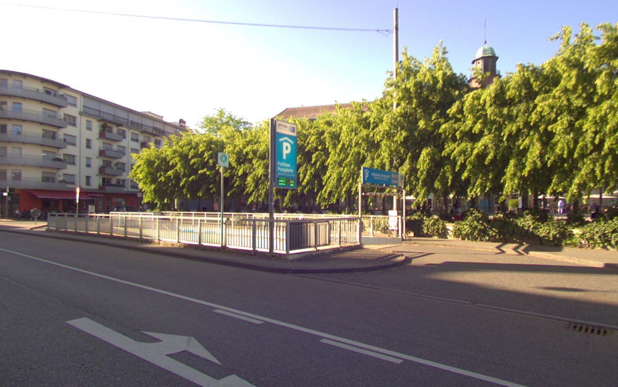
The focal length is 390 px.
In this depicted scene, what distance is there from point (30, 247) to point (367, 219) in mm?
16147

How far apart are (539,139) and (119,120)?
6598 cm

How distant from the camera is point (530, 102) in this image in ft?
46.7

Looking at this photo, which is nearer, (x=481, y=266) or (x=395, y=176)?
(x=481, y=266)

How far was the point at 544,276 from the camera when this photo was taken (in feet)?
28.5

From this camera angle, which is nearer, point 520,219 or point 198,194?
point 520,219

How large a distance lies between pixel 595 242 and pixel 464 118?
6213 mm

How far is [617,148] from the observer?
40.2ft

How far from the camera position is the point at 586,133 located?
499 inches

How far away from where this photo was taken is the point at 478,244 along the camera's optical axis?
1498 cm

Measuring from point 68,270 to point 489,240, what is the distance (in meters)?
14.5

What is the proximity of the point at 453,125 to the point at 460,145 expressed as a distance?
3.87 feet

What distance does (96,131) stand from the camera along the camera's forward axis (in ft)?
196

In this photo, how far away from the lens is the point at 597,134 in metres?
12.7

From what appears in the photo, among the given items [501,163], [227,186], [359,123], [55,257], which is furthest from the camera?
[227,186]

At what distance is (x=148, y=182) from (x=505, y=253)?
27.5 metres

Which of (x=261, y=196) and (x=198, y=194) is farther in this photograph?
(x=198, y=194)

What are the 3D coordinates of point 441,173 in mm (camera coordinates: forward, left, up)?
(17128, -5728, 840)

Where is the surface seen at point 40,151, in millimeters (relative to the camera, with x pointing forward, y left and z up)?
(50083, 35924, 5470)

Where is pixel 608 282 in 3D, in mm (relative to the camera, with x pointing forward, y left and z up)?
(8170, -6108, -1772)

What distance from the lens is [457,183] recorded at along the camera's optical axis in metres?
16.6

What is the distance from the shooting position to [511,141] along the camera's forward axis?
14569 mm

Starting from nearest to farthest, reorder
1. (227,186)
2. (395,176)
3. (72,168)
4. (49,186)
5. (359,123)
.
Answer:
(395,176), (359,123), (227,186), (49,186), (72,168)
